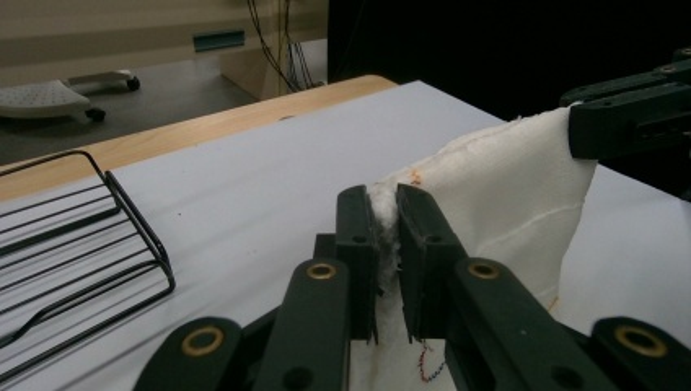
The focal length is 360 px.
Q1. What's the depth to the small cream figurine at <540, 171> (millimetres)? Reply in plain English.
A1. The camera can't see the small cream figurine from here.

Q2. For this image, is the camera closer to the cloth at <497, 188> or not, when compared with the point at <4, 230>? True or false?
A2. True.

